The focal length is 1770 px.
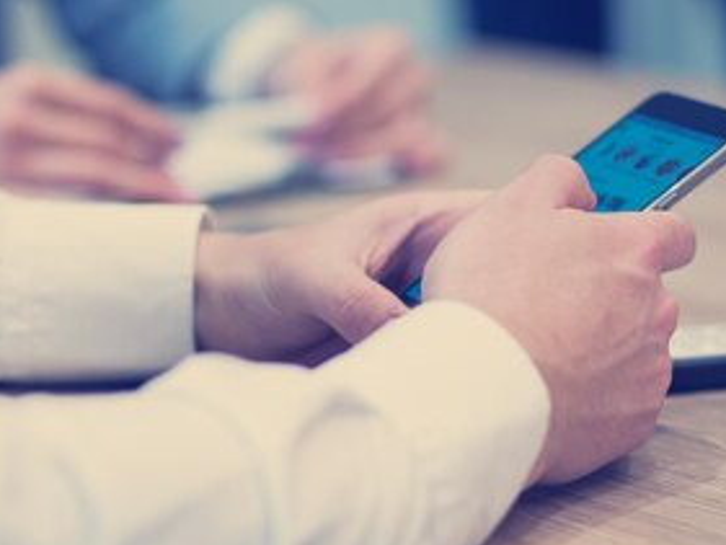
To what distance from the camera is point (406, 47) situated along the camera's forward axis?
4.04 ft

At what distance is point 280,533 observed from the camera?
50 cm

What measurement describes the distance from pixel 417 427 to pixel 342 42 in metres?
0.74

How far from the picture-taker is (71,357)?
2.39ft

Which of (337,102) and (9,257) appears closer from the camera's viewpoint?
(9,257)

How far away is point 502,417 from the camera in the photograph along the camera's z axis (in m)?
0.57

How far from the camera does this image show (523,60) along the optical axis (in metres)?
1.44

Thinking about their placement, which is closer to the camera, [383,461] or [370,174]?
[383,461]

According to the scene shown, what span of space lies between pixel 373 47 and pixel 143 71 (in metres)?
0.27

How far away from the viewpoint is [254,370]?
21.9 inches

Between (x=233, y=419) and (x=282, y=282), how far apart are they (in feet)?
0.57

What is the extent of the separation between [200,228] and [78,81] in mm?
310

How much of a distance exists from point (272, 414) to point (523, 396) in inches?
3.6

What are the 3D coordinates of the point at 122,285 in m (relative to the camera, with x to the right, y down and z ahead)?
(-0.10, 0.01, 0.74)

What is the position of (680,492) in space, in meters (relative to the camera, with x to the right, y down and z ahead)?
(0.11, 0.08, 0.63)

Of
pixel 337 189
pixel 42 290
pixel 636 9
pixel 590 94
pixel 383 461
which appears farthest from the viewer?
pixel 636 9

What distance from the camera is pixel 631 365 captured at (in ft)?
2.05

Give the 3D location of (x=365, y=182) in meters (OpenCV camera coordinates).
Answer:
(0.00, -0.05, 1.07)

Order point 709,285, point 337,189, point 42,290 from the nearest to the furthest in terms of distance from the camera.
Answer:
point 42,290 → point 709,285 → point 337,189

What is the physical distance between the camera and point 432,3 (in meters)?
3.06

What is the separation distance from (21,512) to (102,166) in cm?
54

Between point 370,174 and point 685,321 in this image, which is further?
point 370,174

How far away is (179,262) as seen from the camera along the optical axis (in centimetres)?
74
